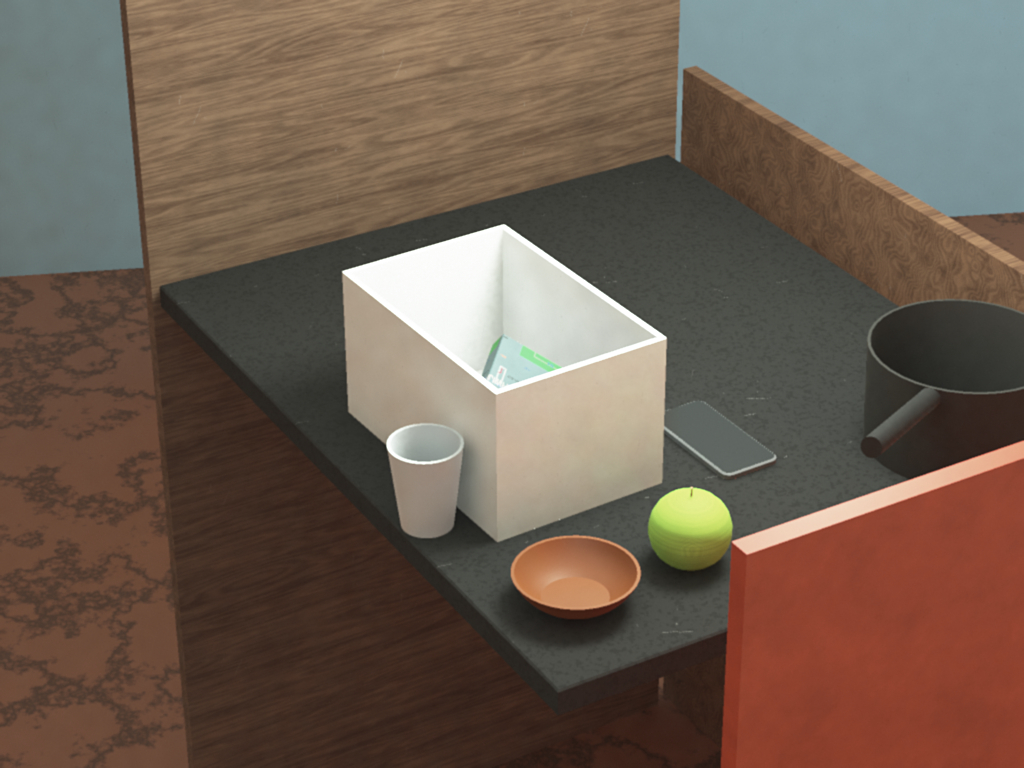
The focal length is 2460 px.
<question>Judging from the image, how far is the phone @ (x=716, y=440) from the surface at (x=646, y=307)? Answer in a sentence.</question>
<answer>The phone @ (x=716, y=440) and the surface at (x=646, y=307) are 0.31 meters apart.</answer>
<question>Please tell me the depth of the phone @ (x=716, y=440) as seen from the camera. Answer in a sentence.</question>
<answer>From where the picture was taken, the phone @ (x=716, y=440) is about 2.58 meters away.</answer>
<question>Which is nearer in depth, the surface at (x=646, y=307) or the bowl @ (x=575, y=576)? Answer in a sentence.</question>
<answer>Looking at the surface at (x=646, y=307) and the bowl @ (x=575, y=576), the camera sits closer to the bowl @ (x=575, y=576).</answer>
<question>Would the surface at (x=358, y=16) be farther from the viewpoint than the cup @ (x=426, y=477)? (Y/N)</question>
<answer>Y</answer>
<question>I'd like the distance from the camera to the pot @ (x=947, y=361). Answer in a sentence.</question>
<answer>The pot @ (x=947, y=361) is at a depth of 2.65 meters.</answer>
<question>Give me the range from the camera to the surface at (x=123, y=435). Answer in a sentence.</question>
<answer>The camera's distance to the surface at (x=123, y=435) comes out to 4.35 meters.</answer>
